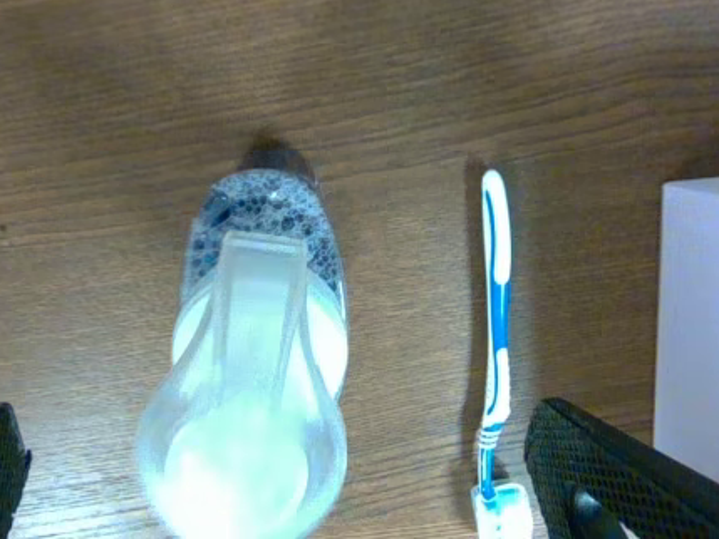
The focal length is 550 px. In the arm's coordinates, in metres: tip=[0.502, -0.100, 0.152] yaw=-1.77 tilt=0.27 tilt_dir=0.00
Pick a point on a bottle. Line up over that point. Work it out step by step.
Bottle: at (240, 444)
Where the gripper would land: (275, 430)
Error right in the picture ≈ -0.005 m
Error up in the picture ≈ 0.004 m
Picture right, in the arm's axes = (cos(yaw), sin(yaw)) = (cos(-1.77), sin(-1.77)) = (-0.198, -0.980)
Picture up, in the arm's axes = (-sin(yaw), cos(yaw)) = (0.980, -0.198)
Move = error right · picture right + error up · picture up = -0.005 · (-0.198, -0.980) + 0.004 · (0.980, -0.198) = (0.005, 0.004) m
Goal = tip + move = (0.502, -0.100) + (0.005, 0.004) = (0.507, -0.096) m
Length of the move = √(0.005² + 0.004²) = 0.006 m
Lined up before moving (within 0.02 m)? 0.006 < 0.02, so yes
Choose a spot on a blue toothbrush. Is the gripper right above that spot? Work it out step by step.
Blue toothbrush: at (501, 499)
Where the gripper would land: (275, 430)
Error right in the picture ≈ 0.102 m
Error up in the picture ≈ -0.122 m
Picture right, in the arm's axes = (cos(yaw), sin(yaw)) = (cos(-1.77), sin(-1.77)) = (-0.198, -0.980)
Picture up, in the arm's axes = (-sin(yaw), cos(yaw)) = (0.980, -0.198)
Move = error right · picture right + error up · picture up = 0.102 · (-0.198, -0.980) + (-0.122) · (0.980, -0.198) = (-0.140, -0.076) m
Goal = tip + move = (0.502, -0.100) + (-0.140, -0.076) = (0.362, -0.176) m
Length of the move = √((-0.140)² + (-0.076)²) = 0.159 m
Lined up (within 0.02 m)? 0.159 ≥ 0.02, so no
